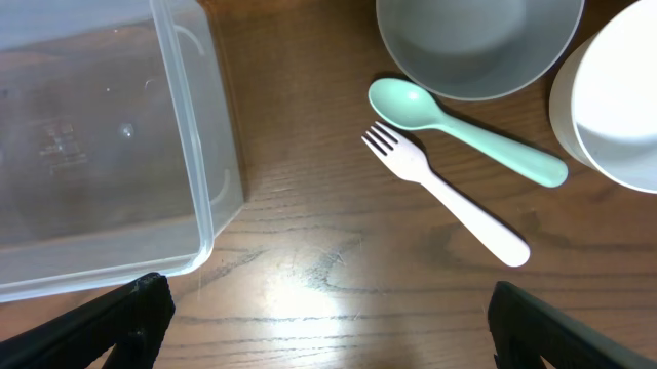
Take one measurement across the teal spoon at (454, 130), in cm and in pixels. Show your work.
Physical size ≈ 15.9 cm
Edge pixels: (370, 87), (559, 185)
Size in the image = √((559 - 370)² + (185 - 87)²) = 213 px
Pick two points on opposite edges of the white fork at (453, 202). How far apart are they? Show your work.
Physical size ≈ 15.9 cm
Edge pixels: (370, 129), (523, 264)
Size in the image = √((523 - 370)² + (264 - 129)²) = 204 px
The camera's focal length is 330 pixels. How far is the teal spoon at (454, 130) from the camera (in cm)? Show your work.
Depth = focal length × physical size / size in the image = 330 × 15.9 / 213 = 24.6 cm
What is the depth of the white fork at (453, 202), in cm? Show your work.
Depth = focal length × physical size / size in the image = 330 × 15.9 / 204 = 25.7 cm
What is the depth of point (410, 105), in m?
0.243
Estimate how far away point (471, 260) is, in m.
0.265
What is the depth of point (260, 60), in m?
0.255
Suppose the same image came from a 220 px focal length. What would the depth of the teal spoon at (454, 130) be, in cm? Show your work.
Depth = focal length × physical size / size in the image = 220 × 15.9 / 213 = 16.4 cm
